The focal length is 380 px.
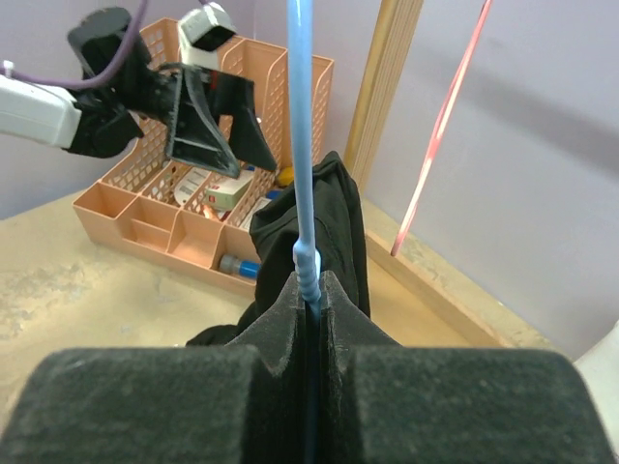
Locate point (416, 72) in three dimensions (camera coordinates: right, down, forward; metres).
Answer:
(0.163, -0.266, 0.612)

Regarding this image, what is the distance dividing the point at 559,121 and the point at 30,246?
84.8cm

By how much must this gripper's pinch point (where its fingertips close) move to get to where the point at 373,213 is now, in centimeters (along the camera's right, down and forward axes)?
(12.2, -6.6, 64.7)

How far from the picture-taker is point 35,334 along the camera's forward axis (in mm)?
552

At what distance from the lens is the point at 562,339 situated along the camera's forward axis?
0.620 metres

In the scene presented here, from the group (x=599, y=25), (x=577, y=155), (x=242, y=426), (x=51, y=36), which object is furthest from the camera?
(x=51, y=36)

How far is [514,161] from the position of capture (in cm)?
55.7

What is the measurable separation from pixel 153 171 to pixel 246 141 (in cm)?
36.3

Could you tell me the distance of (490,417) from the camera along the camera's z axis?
3.0 cm

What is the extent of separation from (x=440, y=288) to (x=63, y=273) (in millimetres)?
624

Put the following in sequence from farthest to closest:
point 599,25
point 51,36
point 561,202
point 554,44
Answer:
point 51,36
point 561,202
point 554,44
point 599,25

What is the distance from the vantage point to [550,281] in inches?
23.40

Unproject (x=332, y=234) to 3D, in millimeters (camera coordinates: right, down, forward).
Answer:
(9, -1, 202)

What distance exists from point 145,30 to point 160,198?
0.950 ft

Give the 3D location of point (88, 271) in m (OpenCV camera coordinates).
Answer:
(-0.381, 0.057, 0.630)

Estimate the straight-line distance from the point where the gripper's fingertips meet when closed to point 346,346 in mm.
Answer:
73

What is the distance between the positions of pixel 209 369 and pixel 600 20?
1.863 ft

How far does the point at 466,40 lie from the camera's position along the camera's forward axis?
53.2 cm

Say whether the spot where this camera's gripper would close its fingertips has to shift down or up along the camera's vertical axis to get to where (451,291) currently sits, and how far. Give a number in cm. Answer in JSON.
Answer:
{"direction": "down", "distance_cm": 8.2}

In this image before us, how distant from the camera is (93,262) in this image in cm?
64.2

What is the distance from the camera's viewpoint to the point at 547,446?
0.029m

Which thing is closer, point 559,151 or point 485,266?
point 559,151

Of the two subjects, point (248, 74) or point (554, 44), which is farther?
point (248, 74)

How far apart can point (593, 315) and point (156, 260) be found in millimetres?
697

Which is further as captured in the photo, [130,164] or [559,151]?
[130,164]

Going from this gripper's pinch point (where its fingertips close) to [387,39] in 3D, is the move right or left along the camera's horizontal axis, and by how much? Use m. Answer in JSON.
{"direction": "right", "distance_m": 0.068}

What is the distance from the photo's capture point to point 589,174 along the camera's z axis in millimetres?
491
